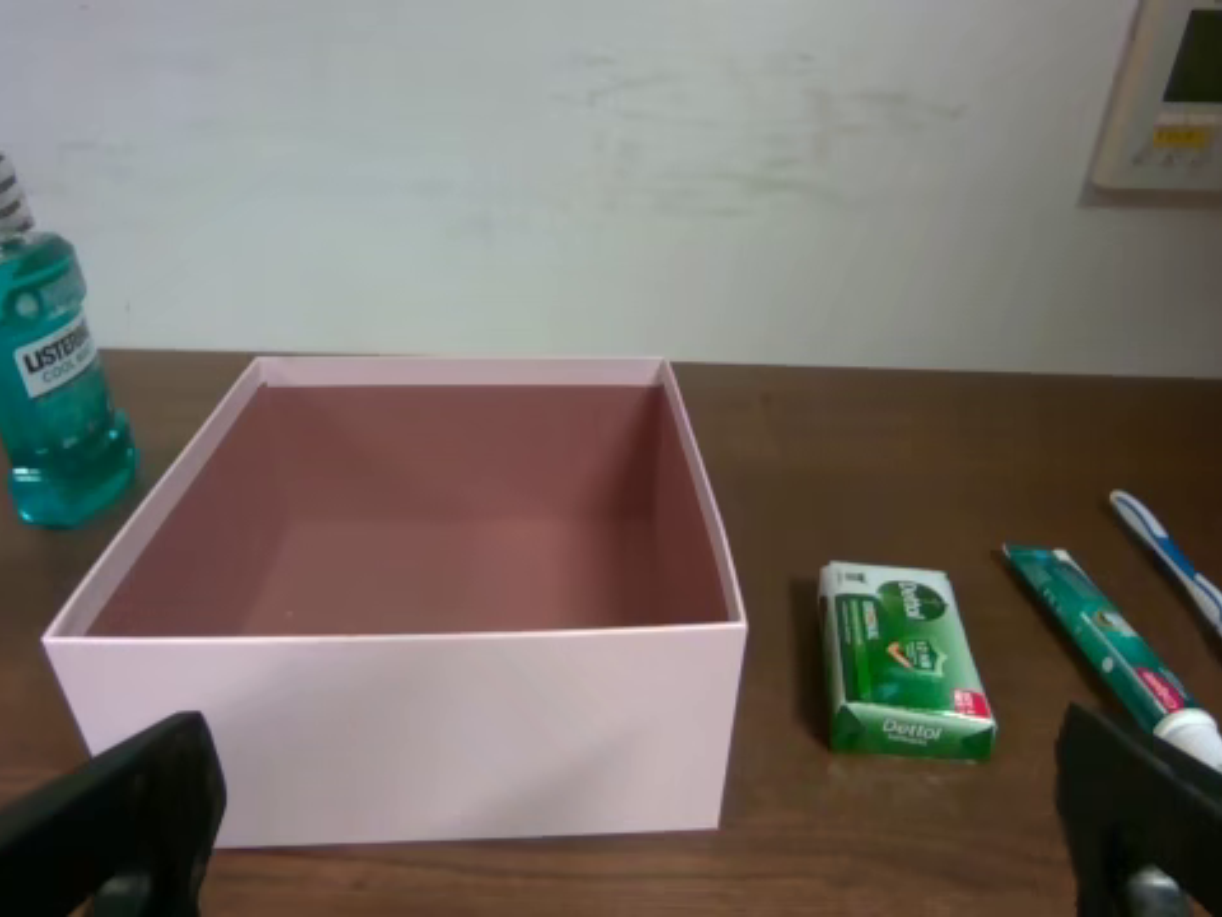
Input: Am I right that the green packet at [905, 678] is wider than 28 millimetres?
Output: yep
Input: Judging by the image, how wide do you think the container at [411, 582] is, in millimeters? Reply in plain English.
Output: My estimate is 194 millimetres.
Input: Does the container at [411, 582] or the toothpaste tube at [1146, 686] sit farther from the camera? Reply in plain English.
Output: The container is the more distant one.
